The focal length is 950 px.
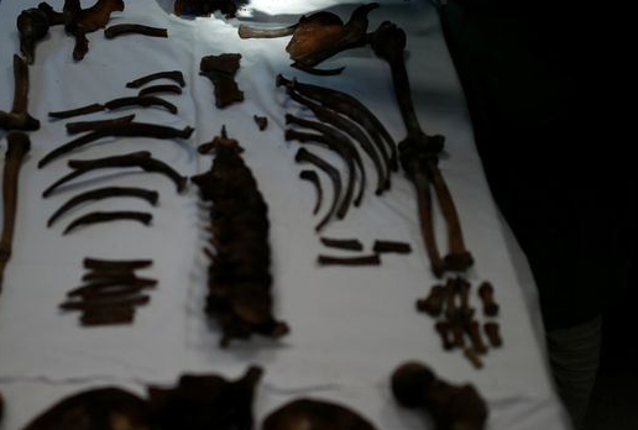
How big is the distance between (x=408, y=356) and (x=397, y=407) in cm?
18

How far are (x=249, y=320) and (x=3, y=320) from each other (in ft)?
2.32

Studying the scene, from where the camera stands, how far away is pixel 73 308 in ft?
8.75

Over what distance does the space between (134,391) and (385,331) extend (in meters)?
0.73

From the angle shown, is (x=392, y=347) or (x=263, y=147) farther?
(x=263, y=147)

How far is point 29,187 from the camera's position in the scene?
10.4ft

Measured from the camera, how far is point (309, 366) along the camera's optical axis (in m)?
2.55

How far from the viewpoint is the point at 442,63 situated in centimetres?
398

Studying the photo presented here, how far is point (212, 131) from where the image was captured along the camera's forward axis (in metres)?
3.51

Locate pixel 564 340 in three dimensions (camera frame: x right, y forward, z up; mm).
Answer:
(893, 3581, -462)

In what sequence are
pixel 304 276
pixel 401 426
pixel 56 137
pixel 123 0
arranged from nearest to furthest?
pixel 401 426 < pixel 304 276 < pixel 56 137 < pixel 123 0

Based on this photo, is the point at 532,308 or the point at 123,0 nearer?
the point at 532,308

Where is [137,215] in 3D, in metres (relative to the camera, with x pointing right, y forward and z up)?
(-0.59, 3.04, 0.00)

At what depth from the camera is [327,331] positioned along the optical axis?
2.67 metres

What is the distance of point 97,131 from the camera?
3.42 meters

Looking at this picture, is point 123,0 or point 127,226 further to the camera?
point 123,0

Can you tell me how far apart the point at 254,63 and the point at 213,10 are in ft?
1.58

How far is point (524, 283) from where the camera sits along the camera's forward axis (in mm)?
2980

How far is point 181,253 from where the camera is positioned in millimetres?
2913

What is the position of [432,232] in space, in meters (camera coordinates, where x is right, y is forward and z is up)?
(0.35, 3.03, -0.06)

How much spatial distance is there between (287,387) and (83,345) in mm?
578

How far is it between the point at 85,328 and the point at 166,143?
1024 mm

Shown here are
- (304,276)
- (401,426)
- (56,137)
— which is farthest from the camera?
(56,137)
